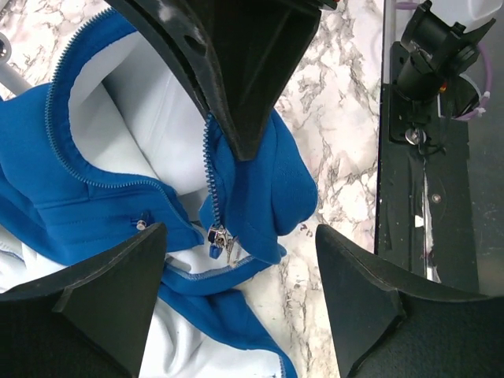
The side-to-side move that centers the gripper on the zipper teeth at (210, 176) is 0.014 metres left.
The approach-axis offset between the TCP and the zipper teeth at (210, 176) is 0.020 metres.
